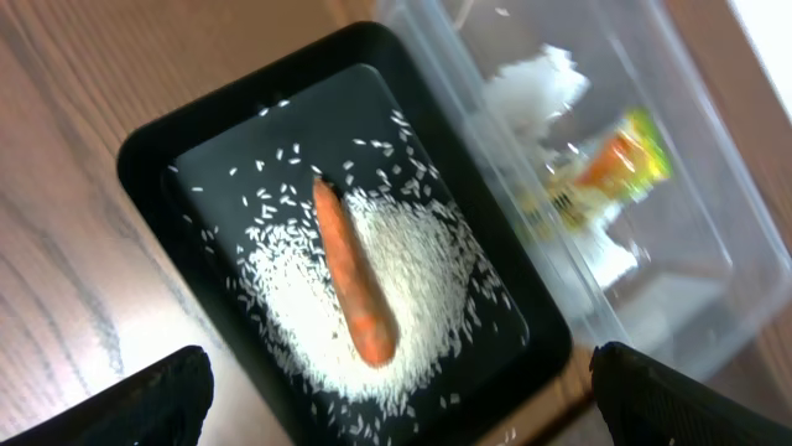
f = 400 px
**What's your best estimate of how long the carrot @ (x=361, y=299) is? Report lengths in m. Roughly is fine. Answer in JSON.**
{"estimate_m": 0.13}

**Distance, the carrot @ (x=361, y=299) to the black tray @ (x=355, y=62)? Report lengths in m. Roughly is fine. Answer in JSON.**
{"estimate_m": 0.17}

